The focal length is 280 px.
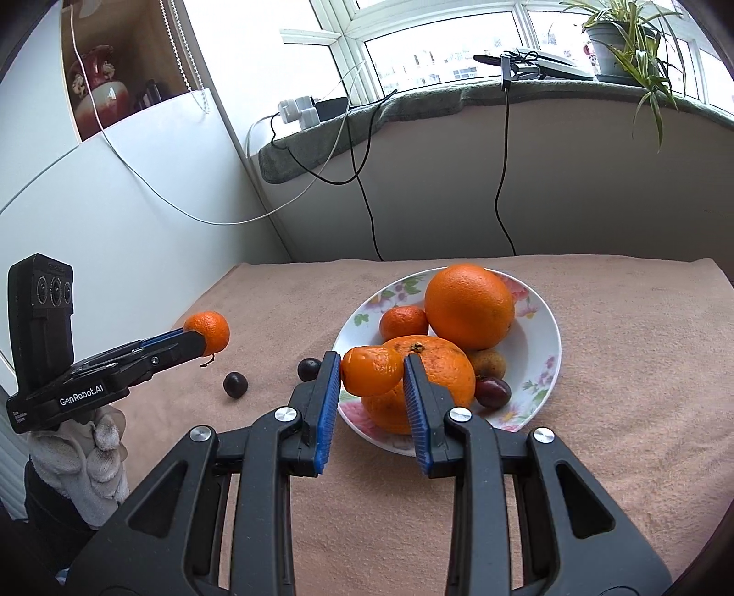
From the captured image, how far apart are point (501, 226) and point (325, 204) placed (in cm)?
32.5

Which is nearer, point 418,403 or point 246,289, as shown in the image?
point 418,403

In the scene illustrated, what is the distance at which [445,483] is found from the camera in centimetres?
14.4

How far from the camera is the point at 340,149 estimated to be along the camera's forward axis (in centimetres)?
43.6

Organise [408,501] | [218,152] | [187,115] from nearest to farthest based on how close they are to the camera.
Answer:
[408,501], [187,115], [218,152]

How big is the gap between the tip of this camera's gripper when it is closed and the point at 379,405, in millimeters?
34

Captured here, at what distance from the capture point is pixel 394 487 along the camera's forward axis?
0.153m

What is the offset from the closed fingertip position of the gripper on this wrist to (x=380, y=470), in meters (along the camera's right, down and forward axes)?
(0.007, 0.089, 0.037)

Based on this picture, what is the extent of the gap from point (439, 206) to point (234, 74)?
562 millimetres

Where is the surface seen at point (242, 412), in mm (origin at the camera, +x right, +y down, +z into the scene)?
(-128, 125, 246)

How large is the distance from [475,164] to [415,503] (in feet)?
1.349

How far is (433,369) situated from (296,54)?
3.422ft

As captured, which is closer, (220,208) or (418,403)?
(418,403)

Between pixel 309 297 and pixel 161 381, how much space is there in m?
0.268

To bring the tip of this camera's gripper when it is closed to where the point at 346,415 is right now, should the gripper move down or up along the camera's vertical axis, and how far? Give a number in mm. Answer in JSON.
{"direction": "down", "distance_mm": 50}

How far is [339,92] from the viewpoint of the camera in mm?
949

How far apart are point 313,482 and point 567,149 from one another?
48.1 centimetres

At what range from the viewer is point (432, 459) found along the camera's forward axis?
0.216ft

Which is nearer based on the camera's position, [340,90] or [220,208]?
[220,208]

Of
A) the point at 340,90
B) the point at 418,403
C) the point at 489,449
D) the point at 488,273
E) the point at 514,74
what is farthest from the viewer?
the point at 340,90

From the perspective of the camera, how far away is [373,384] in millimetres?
112

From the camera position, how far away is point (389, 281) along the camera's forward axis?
1.100 ft

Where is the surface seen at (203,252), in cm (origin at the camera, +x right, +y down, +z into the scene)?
(-32.2, -7.1, 48.1)

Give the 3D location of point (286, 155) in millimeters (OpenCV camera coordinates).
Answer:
(-158, -259, 488)

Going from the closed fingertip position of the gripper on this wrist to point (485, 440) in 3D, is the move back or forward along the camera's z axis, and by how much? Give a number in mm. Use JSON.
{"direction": "back", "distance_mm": 64}

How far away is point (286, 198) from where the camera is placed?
0.565m

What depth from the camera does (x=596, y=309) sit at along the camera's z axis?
0.198 metres
